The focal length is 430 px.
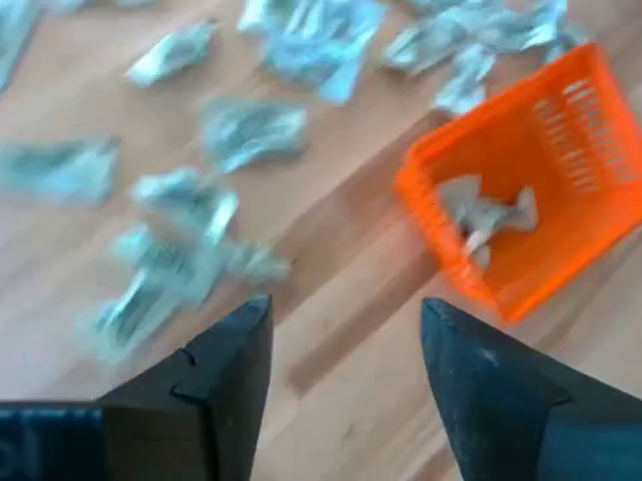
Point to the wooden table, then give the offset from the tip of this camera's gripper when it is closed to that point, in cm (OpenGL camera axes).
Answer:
(324, 321), offset (-0.6, -3.0, -16.0)

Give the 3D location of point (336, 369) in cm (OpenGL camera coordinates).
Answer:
(0.9, -8.0, -26.9)

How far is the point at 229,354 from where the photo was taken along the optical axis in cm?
7.3

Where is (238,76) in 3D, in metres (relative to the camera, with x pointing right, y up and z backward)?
(-0.051, 0.101, -0.268)

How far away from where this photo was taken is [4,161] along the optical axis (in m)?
0.230

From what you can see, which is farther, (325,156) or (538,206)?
(538,206)

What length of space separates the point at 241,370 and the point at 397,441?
0.778 ft

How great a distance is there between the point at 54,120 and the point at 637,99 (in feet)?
1.388

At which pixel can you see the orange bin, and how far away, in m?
(578, 187), 0.321 m

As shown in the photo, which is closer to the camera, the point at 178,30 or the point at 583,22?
the point at 178,30

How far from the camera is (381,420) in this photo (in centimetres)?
27.4

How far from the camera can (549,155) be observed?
0.322 metres

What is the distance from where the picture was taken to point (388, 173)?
0.289 metres

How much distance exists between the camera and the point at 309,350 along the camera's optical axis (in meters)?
0.266

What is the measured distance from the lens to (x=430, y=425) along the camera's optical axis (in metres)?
0.282

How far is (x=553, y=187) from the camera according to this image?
321 millimetres

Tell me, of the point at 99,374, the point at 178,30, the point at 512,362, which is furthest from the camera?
the point at 178,30

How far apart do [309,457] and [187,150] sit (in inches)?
7.84

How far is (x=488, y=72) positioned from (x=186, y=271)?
253 mm
